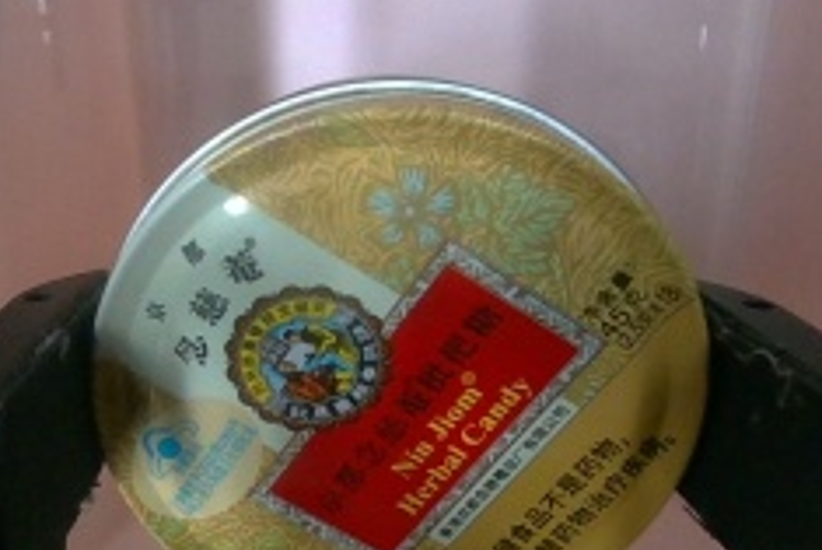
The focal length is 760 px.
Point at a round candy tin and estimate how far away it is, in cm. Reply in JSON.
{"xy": [404, 317], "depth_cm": 7.9}
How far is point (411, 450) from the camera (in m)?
0.085
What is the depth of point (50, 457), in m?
0.078
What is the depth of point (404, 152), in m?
0.073
